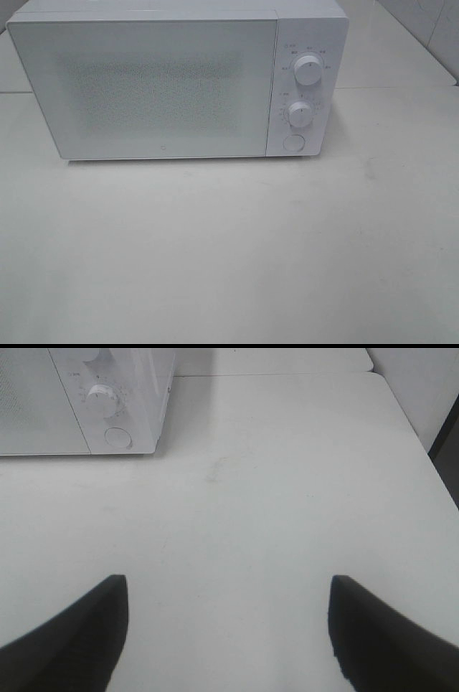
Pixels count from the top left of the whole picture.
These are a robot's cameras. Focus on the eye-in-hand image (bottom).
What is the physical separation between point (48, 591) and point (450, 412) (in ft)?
1.927

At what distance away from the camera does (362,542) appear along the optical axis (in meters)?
0.424

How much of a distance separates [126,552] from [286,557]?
18.7 cm

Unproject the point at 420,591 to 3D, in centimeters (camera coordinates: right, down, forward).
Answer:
(20.1, 9.0, 38.0)

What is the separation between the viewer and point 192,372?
700 mm

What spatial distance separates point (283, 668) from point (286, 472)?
264 millimetres

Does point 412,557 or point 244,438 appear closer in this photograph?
point 412,557

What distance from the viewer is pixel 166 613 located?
0.371 metres

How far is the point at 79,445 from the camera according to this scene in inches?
19.99

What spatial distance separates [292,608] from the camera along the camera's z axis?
0.371 metres

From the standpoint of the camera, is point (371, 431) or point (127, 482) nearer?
point (127, 482)

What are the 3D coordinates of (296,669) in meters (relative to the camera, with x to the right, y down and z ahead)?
(0.061, 0.150, 0.331)

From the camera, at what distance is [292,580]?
0.391 meters

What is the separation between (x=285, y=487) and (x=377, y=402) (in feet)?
0.875

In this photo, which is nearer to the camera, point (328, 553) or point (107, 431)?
point (328, 553)

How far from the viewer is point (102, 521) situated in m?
0.455

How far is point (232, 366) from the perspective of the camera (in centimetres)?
71.0
